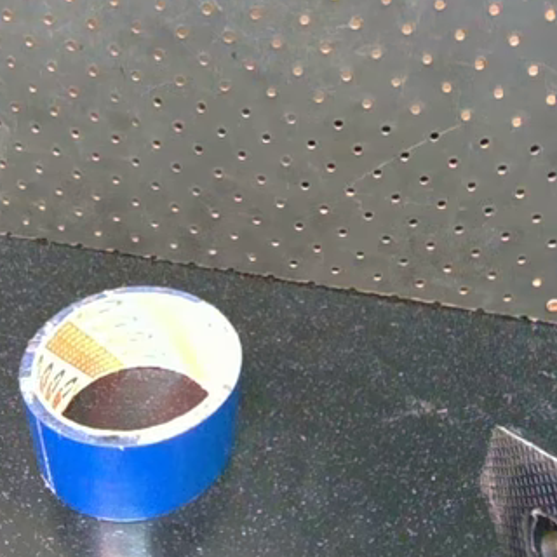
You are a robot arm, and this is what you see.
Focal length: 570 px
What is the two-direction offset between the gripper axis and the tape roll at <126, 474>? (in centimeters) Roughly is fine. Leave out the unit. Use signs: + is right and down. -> -4, 9
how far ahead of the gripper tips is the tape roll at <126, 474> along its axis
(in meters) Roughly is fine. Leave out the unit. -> 0.07
